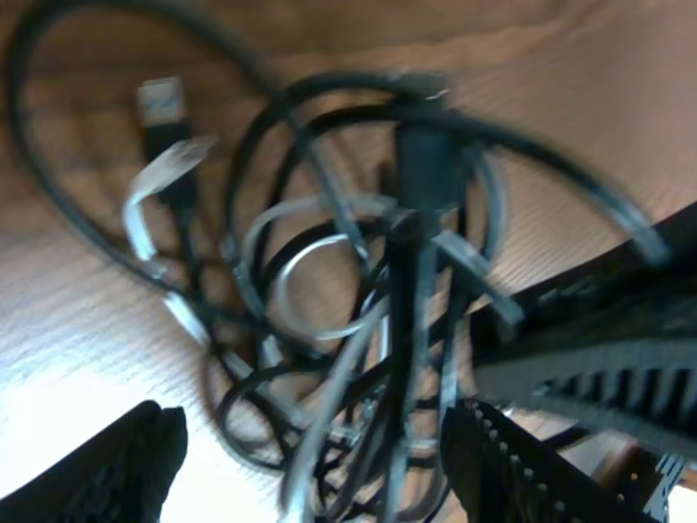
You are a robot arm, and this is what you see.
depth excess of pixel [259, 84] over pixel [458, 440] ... 76mm.
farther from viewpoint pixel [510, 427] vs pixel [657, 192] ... Pixel [657, 192].
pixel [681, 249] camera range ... 94mm.
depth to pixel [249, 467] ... 194mm.
